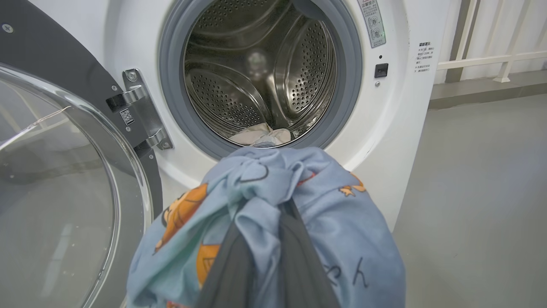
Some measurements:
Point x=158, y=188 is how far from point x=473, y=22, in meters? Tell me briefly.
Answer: roughly 1.632 m
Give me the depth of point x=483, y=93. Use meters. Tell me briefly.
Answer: Maybe 1.134 m.
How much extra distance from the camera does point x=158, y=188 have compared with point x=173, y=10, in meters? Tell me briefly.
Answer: Around 0.060 m deeper.
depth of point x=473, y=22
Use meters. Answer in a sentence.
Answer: Point x=473, y=22 sits about 1.058 m away.
